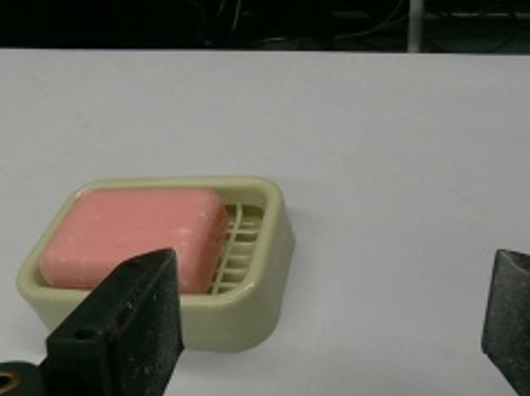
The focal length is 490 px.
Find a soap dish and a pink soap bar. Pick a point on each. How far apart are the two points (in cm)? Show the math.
Soap dish: pixel (230, 314), depth ≈ 20.1 cm
Pink soap bar: pixel (121, 223), depth ≈ 22.2 cm
Difference across the image ≈ 6.6 cm
Depth difference = 22.2 - 20.1 = 2.1 cm
Straight-line distance = √(difference across the image² + depth difference²) = √(6.6² + 2.1²) = 6.9 cm
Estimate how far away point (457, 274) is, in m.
0.229
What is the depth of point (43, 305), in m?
0.220
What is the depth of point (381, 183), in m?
0.279
